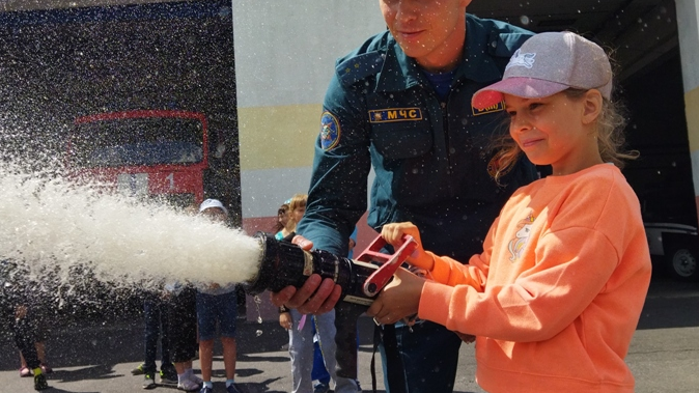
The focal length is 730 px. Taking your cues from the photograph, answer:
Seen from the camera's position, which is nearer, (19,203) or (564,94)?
(564,94)

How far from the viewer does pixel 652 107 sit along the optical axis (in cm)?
1922

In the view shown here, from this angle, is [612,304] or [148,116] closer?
[612,304]

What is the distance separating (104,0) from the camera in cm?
1102

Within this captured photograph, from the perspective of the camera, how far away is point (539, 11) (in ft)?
49.0

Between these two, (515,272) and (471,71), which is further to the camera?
(471,71)

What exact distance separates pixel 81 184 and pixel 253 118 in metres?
2.73

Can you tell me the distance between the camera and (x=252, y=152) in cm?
1048

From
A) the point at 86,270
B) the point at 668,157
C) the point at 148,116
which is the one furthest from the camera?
the point at 668,157

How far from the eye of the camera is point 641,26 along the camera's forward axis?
1584 cm

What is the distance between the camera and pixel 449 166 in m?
2.66

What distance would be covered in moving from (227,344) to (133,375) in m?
1.44

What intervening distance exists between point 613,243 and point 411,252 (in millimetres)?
560

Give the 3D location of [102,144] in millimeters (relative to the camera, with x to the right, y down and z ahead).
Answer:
(-3388, -715, 10017)

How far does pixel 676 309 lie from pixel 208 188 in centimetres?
675

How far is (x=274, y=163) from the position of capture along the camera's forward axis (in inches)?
413

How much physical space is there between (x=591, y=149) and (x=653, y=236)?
42.7 ft

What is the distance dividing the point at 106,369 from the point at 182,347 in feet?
4.86

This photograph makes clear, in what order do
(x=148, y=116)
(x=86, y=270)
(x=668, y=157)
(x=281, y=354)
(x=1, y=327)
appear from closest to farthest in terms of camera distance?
(x=86, y=270), (x=1, y=327), (x=281, y=354), (x=148, y=116), (x=668, y=157)

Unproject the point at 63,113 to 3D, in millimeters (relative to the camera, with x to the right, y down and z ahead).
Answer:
(-5054, -1473, 12919)

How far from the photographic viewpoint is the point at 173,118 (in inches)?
417

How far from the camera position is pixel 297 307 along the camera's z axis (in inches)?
83.4

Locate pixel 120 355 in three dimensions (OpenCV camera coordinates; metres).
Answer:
(-2.71, 1.87, 8.77)
